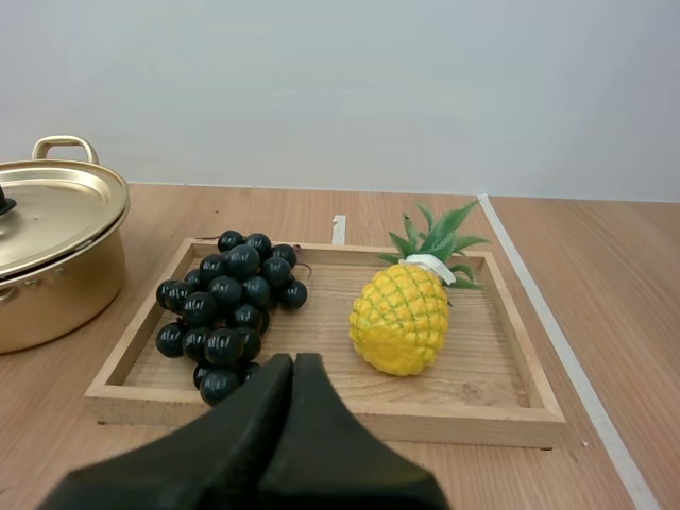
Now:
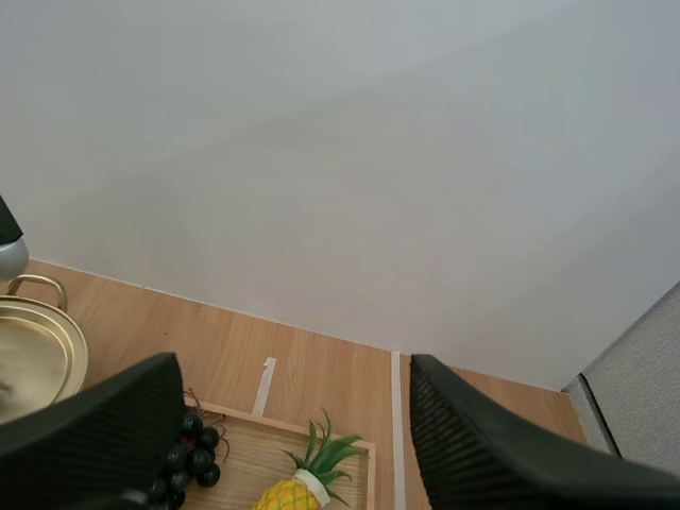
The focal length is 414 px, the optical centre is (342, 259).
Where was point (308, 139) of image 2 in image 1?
out of view
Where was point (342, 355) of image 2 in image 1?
[420, 204]
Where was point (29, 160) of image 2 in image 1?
[37, 42]
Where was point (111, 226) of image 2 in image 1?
[136, 108]
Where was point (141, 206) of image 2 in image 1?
[162, 68]
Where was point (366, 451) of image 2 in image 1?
[481, 259]
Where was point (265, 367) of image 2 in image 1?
[334, 222]
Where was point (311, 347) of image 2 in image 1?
[383, 203]
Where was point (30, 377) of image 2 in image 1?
[66, 211]
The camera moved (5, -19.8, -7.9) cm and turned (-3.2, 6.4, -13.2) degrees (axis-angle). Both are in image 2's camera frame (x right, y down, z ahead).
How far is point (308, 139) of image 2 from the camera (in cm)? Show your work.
In image 1: out of view, so can't triangulate
Depth by eye ≈ 39.5 cm
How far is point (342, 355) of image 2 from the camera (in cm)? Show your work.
In image 1: (420, 204)
Lens distortion: small
With the camera's turn undone = (420, 204) rotated by (3.2, -6.4, 13.2) degrees = (387, 195)
Disparity in y = 195 − 355 = -160 px
Pixels from centre = 195 − 259 = -64 px
Depth = (focal length × move down − pixels from centre × move ahead) / disparity = (414 × (-19.8) − (-64) × (-7.9)) / (-160) = (-8197.2 − 505.6) / (-160) = -8702.8 / (-160) = 54.4 cm
